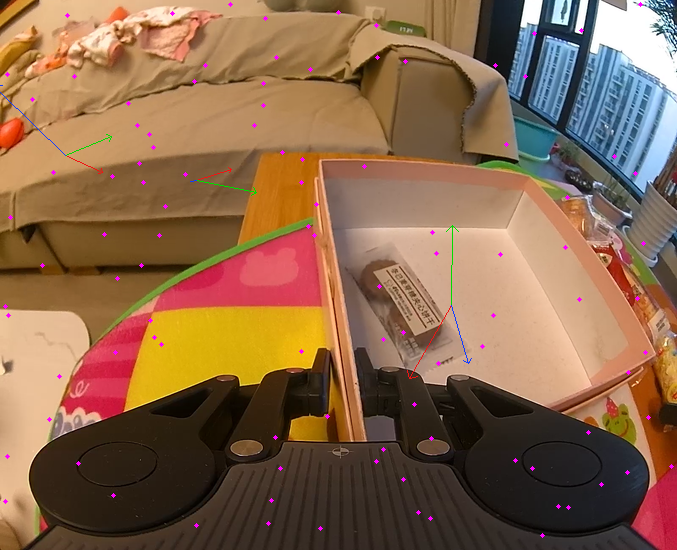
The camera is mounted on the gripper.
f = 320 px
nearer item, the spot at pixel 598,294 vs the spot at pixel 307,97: spot at pixel 598,294
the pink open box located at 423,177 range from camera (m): 0.236
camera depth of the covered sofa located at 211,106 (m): 0.738
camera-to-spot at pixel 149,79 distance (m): 0.913
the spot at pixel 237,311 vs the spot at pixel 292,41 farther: spot at pixel 292,41
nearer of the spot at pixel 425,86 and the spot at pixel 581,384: spot at pixel 581,384
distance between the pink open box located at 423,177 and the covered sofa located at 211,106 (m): 0.772
